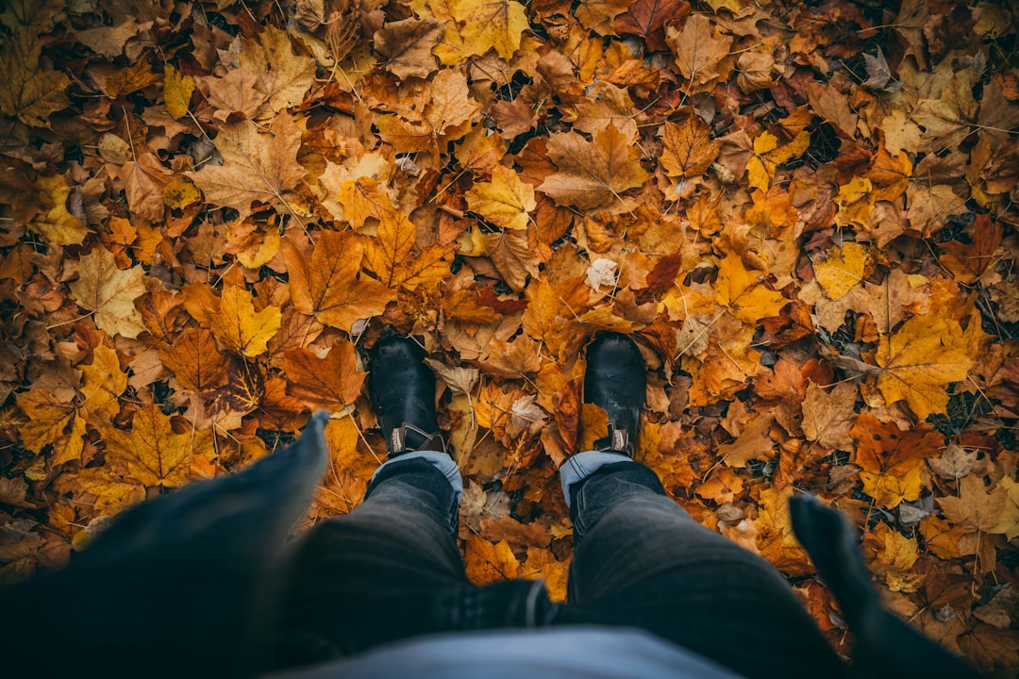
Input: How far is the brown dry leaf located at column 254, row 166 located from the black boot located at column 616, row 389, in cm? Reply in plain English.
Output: Roughly 68.3cm.
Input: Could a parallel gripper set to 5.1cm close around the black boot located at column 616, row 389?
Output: no
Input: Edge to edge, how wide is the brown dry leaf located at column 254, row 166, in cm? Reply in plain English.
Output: Best guess: 16.6cm.
